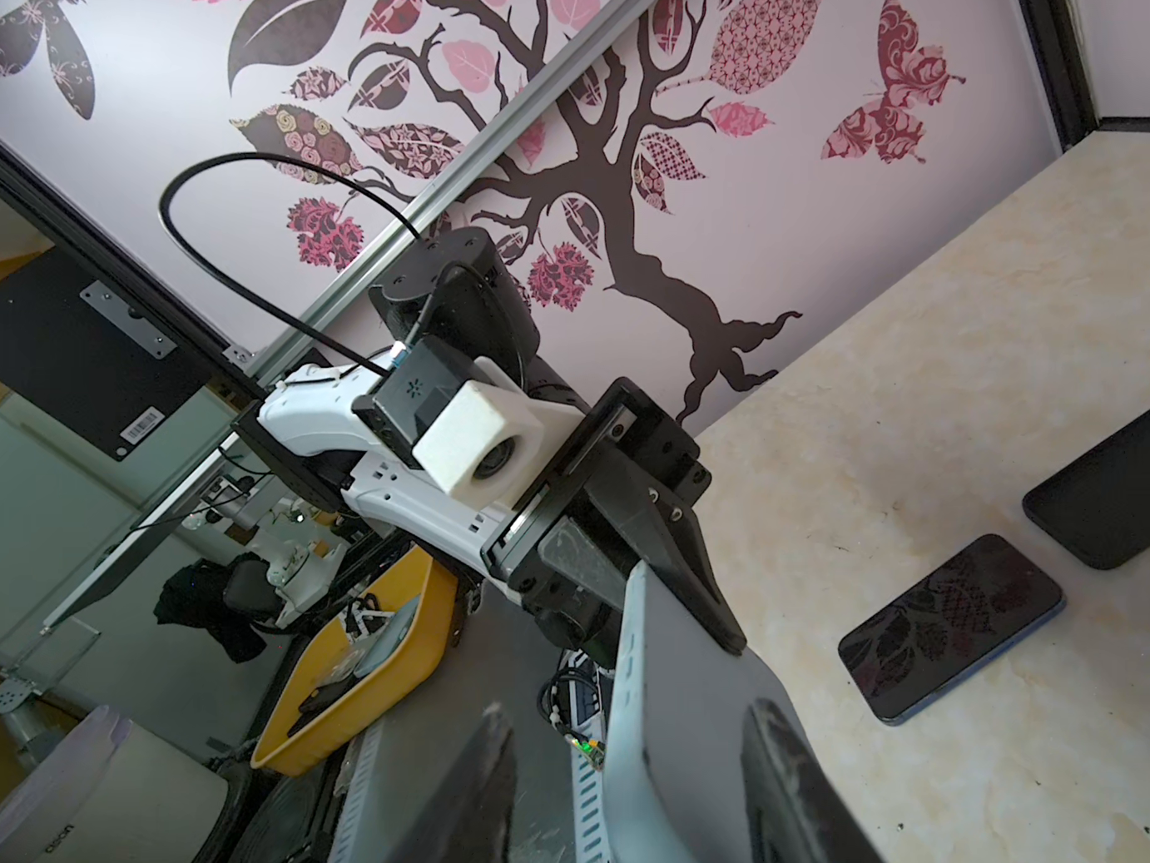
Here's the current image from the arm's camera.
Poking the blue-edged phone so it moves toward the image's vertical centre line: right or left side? right
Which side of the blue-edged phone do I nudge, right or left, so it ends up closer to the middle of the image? right
